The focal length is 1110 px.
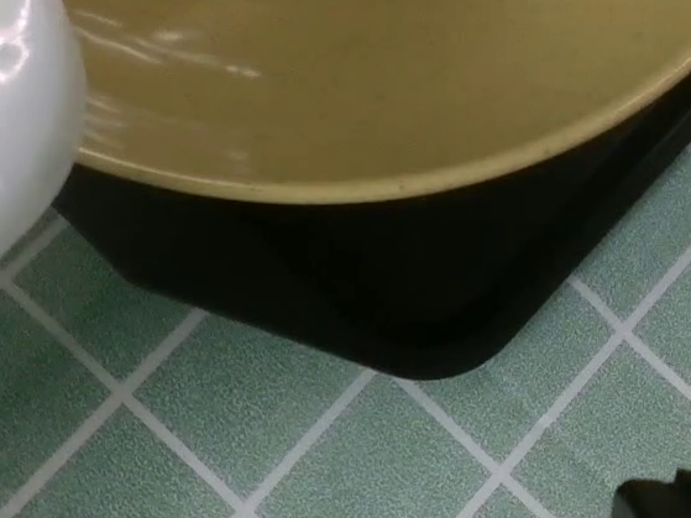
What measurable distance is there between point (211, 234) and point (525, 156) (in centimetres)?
8.3

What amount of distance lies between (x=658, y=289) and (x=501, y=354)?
0.045 metres

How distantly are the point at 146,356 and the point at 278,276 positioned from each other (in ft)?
0.122

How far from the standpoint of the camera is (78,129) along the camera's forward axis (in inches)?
5.38

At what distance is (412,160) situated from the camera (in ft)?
0.637

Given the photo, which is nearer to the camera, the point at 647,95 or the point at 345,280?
the point at 647,95

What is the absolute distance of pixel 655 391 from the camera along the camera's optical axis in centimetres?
27.8

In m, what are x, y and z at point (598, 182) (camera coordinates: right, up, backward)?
(0.063, 0.019, -0.283)

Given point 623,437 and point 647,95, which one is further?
point 623,437

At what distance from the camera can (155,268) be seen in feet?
0.777

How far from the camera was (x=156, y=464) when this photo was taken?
0.828 feet

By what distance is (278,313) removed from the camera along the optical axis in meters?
0.249

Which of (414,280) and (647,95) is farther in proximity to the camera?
(414,280)

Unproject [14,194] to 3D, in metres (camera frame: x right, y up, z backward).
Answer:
(-0.038, 0.007, -0.126)

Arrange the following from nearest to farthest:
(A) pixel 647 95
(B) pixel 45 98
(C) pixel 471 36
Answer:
(B) pixel 45 98, (A) pixel 647 95, (C) pixel 471 36

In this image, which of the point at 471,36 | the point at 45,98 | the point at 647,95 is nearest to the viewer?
the point at 45,98

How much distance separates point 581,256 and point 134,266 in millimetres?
112

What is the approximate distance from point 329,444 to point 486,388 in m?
0.041

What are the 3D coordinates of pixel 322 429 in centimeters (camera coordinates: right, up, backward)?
(-0.6, -4.0, -26.1)

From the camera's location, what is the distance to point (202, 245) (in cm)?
24.2

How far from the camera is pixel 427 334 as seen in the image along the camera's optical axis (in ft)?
0.874

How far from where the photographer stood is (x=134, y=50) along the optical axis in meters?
0.257

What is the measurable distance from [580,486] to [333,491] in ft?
0.196
